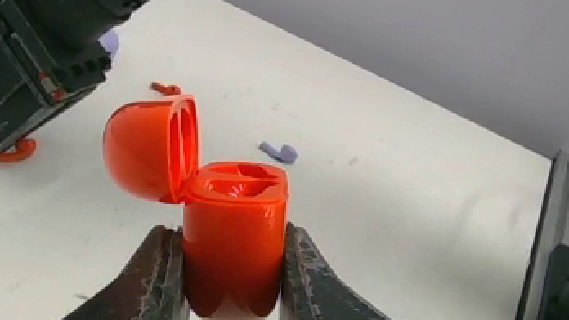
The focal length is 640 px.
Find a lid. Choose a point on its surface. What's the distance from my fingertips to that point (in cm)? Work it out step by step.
Where the fingertips would meet: at (236, 242), depth ≈ 14.9 cm
Lid: at (151, 147), depth ≈ 12.1 cm
Ahead = object depth − fingertip depth = 12.1 − 14.9 = -2.8 cm
Right of the fingertips ≈ -1.6 cm
Down from the fingertips ≈ -2.1 cm
Total distance = √(ahead² + right² + down²) = √((-2.8)² + (-1.6)² + (-2.1)²) = 3.8 cm
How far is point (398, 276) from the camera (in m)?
0.465
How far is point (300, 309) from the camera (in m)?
0.095
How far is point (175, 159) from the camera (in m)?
0.125
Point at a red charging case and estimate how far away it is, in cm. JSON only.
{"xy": [236, 240], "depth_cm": 12.0}
